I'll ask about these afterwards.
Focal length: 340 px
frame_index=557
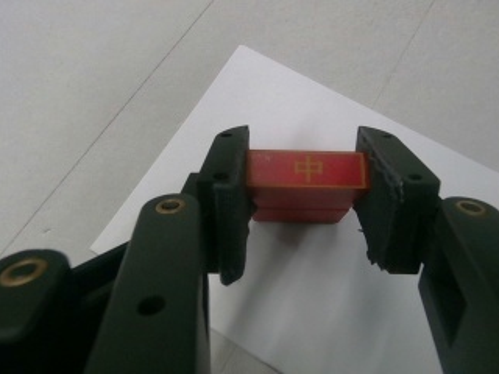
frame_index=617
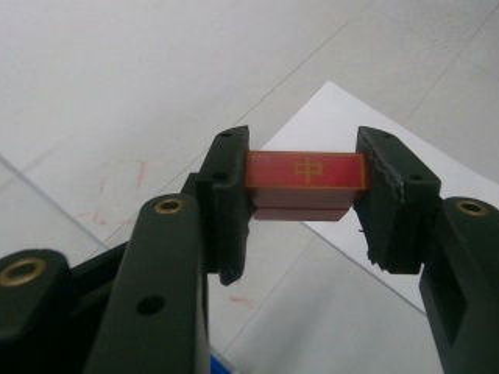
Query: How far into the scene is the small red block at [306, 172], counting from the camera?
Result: 9.9 centimeters
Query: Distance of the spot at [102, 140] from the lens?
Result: 23.4 centimeters
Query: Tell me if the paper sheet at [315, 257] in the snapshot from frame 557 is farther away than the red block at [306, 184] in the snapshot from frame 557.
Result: yes
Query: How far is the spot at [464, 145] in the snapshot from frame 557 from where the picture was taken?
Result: 13.3 centimeters
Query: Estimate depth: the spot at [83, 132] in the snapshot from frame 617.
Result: 23.7 centimeters
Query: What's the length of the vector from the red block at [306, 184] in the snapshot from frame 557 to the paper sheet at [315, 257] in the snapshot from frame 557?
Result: 3.9 centimeters
